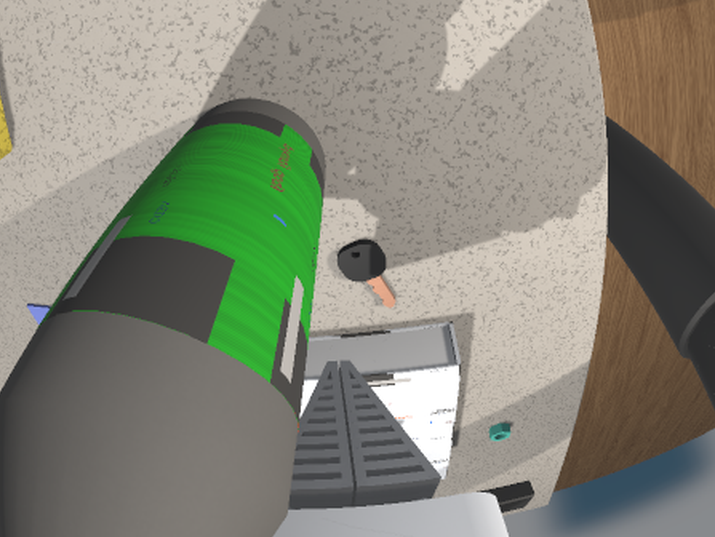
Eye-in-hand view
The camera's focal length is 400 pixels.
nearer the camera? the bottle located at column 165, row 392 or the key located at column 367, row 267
The bottle.
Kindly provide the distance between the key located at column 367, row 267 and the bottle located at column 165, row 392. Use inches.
Approx. 5.4 inches.
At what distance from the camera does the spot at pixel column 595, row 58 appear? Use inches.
Approx. 4.7 inches.
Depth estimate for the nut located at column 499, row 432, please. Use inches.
Approx. 11.3 inches.
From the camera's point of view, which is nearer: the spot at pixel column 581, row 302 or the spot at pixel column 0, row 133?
The spot at pixel column 0, row 133.
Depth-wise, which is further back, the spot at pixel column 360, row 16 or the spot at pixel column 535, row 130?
The spot at pixel column 535, row 130.
